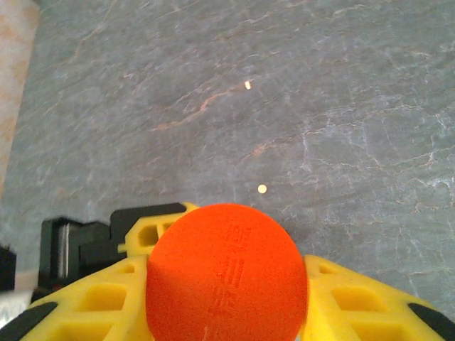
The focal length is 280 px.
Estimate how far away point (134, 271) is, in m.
0.079
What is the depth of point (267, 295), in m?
0.076
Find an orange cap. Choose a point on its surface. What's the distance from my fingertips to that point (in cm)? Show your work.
Where the fingertips would meet: at (231, 272), depth: about 9.3 cm
Orange cap: at (226, 276), depth: about 7.8 cm
Forward = object depth - fingertip depth = 7.8 - 9.3 = -1.5 cm
Right of the fingertips: about -0.1 cm
Down from the fingertips: about -0.5 cm
Total distance = sqrt(forward^2 + right^2 + down^2) = sqrt((-1.5)^2 + (-0.1)^2 + (-0.5)^2) = 1.6 cm
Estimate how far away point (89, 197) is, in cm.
47.7
